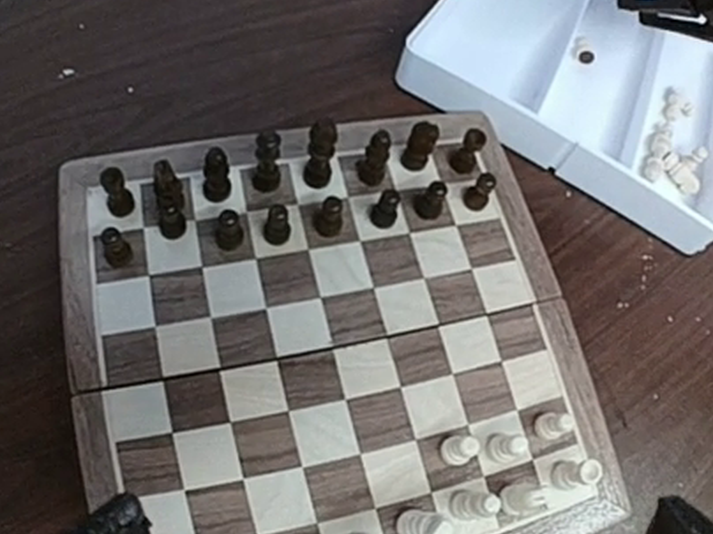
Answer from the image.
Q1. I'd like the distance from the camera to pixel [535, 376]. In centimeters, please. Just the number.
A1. 33

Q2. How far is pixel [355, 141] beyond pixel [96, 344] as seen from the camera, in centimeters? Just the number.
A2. 8

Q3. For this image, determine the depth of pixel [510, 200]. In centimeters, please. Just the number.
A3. 37

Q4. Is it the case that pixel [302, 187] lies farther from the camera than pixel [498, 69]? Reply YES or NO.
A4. NO

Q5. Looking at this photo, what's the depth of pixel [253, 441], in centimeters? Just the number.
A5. 29

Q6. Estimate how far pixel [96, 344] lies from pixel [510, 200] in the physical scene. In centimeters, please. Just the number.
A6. 27

